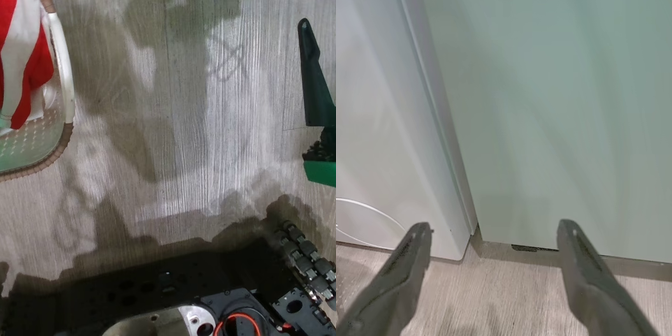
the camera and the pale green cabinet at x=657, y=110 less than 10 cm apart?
no
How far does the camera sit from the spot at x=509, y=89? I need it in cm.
approx. 19.1 cm
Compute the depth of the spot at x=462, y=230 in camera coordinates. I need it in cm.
approx. 37.9 cm
